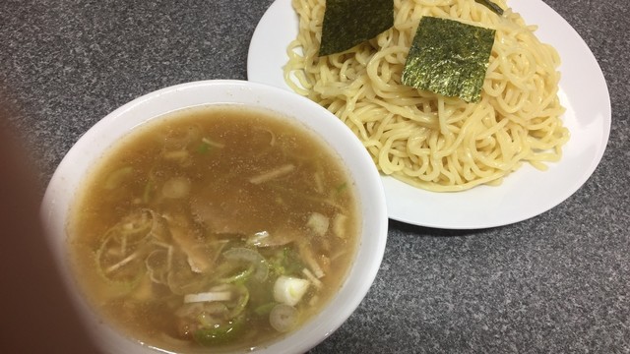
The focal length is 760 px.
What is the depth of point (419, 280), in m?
0.51
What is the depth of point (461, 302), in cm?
49.9
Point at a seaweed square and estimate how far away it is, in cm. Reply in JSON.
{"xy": [449, 58], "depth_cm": 51.5}
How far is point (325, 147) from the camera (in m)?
0.46
